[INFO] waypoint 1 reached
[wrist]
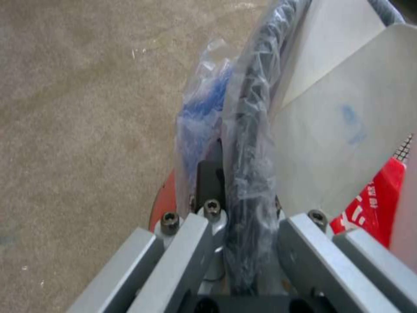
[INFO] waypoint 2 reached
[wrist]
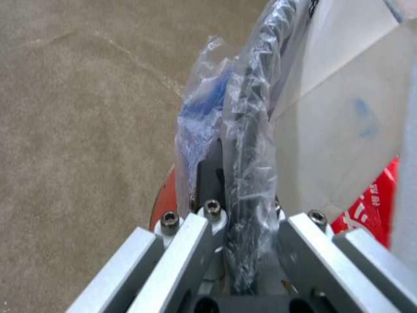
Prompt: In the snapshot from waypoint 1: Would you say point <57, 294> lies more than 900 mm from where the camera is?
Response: Nope

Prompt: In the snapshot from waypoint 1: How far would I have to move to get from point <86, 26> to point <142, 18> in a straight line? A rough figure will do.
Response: Somewhere around 187 mm.

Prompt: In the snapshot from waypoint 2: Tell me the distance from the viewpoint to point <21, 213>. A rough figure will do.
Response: Estimated at 447 mm.

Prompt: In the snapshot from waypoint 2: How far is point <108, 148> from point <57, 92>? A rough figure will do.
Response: Close to 213 mm.

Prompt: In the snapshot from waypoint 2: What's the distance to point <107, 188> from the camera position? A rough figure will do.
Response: About 515 mm.

